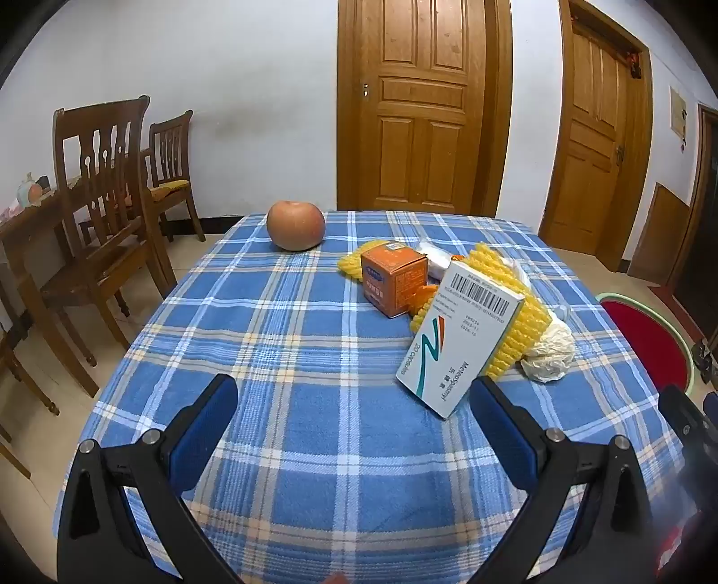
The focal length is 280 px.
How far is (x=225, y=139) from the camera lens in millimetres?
1357

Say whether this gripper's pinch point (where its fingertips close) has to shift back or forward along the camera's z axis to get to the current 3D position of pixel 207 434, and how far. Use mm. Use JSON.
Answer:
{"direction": "back", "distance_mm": 57}

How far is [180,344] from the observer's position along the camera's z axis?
0.21m

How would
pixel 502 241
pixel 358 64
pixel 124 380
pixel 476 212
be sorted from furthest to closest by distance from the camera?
pixel 476 212 > pixel 358 64 > pixel 502 241 > pixel 124 380

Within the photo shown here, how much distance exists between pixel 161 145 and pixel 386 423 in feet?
6.70

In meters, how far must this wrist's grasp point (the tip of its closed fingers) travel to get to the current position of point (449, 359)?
0.06

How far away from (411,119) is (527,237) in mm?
1418

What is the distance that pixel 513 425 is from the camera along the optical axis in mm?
70

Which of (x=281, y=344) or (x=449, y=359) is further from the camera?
(x=281, y=344)

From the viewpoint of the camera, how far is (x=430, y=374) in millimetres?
167

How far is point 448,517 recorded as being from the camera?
0.11 metres

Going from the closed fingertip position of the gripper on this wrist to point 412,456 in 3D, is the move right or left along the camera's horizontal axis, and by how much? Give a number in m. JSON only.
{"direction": "right", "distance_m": 0.034}

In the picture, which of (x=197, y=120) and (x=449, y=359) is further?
(x=197, y=120)

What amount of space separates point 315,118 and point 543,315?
1555 mm

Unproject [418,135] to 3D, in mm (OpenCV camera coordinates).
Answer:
(387, -1012, 1480)

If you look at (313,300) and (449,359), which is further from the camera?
(313,300)

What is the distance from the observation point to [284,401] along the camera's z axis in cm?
17.7

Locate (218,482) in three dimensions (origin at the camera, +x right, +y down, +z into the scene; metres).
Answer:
(-0.083, 0.110, 0.123)

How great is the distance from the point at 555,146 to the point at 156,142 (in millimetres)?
2570

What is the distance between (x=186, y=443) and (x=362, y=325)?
189 mm

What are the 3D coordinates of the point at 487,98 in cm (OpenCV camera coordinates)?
(80.0, -121.2, 121.0)

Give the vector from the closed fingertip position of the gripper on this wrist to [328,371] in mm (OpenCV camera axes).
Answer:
(-20, 20, 69)

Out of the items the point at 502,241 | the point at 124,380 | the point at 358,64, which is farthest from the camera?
the point at 358,64

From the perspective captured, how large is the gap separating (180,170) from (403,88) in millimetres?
1499

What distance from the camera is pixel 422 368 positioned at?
0.561 feet

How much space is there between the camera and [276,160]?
144.2cm

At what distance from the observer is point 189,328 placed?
23.1cm
